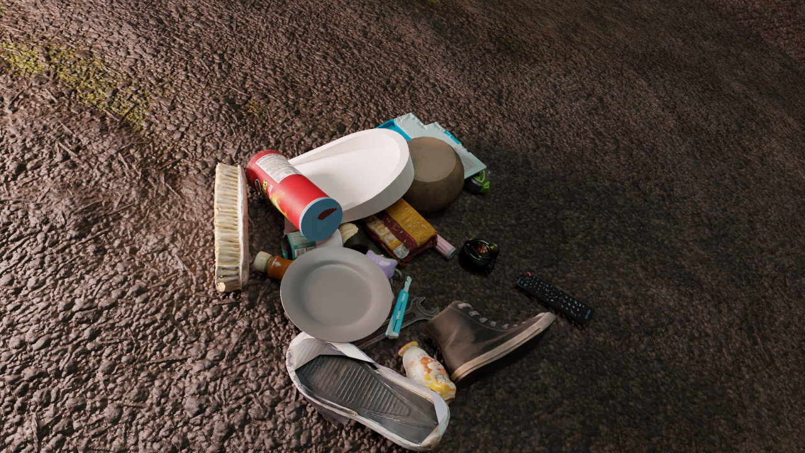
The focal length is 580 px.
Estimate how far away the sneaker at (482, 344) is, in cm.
97.8
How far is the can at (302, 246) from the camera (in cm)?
102.7
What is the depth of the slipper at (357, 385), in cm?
85.5
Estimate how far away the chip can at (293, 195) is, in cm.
103.7
